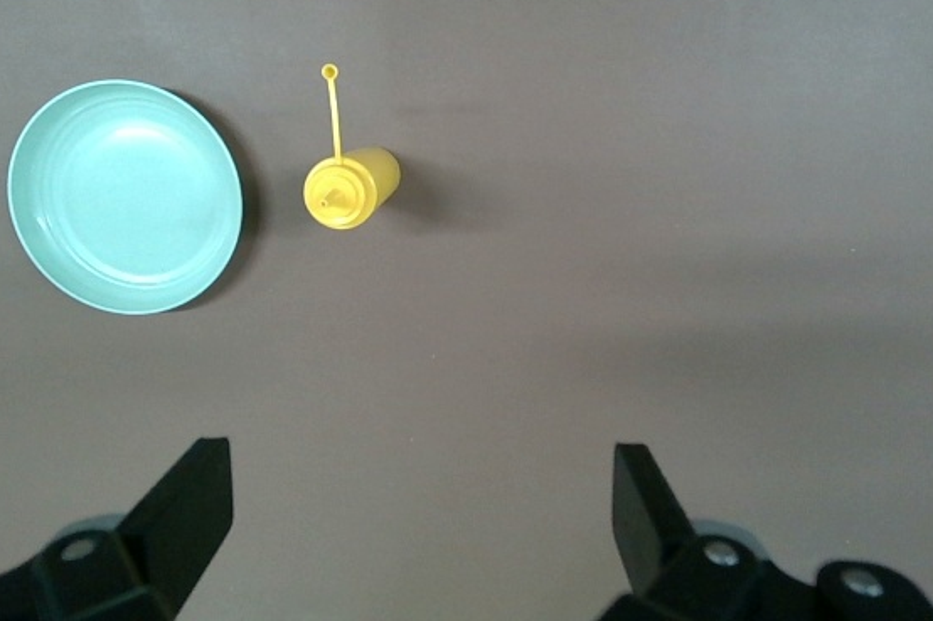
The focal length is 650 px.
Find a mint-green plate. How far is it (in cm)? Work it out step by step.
Position in the image: (123, 175)
Edge pixels: (9, 196), (241, 196)
Size in pixels = 241 − 9 = 232 px
True size ≈ 19.7 cm
Distance = focal length × true size ÷ size in pixels = 650 × 19.7 ÷ 232 = 55.2 cm
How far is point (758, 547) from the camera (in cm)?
61.0
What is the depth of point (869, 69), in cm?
54.0
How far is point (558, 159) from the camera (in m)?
0.556
